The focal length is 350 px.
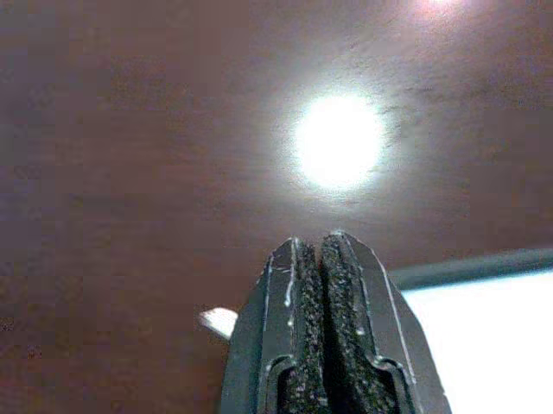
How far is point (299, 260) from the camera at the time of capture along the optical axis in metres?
0.085

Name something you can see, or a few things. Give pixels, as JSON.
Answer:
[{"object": "card", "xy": [484, 337]}]

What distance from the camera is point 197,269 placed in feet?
0.387

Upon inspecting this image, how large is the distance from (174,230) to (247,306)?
0.057m

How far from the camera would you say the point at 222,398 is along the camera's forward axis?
0.194ft

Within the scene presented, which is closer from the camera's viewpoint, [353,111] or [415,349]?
[415,349]

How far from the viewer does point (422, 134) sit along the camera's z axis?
0.419 feet

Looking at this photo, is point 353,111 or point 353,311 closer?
point 353,311

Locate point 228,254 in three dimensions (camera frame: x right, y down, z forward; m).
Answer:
(-0.017, 0.016, 0.119)

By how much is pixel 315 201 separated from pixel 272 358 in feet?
0.227

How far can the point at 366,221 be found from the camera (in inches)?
4.75

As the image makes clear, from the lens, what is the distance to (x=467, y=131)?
0.126m

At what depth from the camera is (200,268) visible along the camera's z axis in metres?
0.118

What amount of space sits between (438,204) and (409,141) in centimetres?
2.6

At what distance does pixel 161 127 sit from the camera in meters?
0.133

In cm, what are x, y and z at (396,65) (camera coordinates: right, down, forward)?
(4.5, -5.5, 13.6)

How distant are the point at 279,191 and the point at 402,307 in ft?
0.210

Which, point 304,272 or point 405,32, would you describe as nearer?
point 304,272
